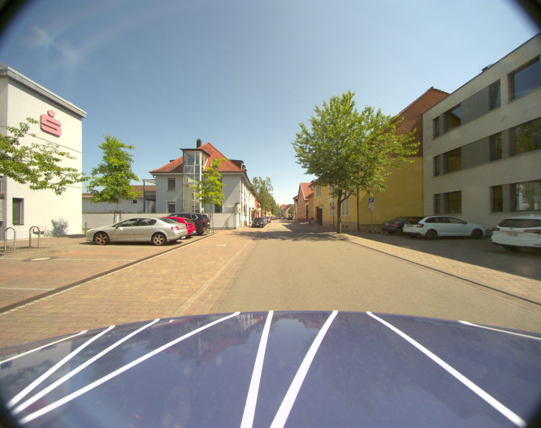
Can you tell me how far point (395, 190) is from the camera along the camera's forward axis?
696 inches

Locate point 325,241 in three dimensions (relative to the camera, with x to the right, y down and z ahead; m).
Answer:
(3.57, 1.66, 12.71)

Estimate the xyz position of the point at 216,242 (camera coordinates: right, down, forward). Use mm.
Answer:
(-3391, 1646, 11718)

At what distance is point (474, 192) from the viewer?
13182 mm

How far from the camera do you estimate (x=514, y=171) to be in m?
11.0

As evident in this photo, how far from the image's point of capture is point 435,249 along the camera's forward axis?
9.03 meters

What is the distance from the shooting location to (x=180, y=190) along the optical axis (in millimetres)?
24734

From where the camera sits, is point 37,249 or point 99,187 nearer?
point 37,249

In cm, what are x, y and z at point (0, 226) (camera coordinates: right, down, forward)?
(-1477, 59, 1037)

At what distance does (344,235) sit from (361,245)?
17.7 ft

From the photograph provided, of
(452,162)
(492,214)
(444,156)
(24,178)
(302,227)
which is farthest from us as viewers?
(302,227)

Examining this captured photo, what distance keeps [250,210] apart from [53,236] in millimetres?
28156

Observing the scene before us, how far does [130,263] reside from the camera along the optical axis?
21.9 feet

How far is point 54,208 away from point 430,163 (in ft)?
95.9

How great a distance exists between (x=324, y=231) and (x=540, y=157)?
1377cm

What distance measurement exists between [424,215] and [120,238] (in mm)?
23048

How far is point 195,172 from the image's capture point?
76.8 feet

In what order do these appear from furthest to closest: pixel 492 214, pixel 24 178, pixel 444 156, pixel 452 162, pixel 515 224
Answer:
pixel 452 162
pixel 444 156
pixel 492 214
pixel 24 178
pixel 515 224

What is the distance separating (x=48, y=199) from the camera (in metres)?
12.4

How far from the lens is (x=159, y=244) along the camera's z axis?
944 centimetres

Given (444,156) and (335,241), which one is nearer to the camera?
(335,241)

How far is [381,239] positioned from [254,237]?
9.01m

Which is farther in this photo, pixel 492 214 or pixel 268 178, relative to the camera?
pixel 268 178
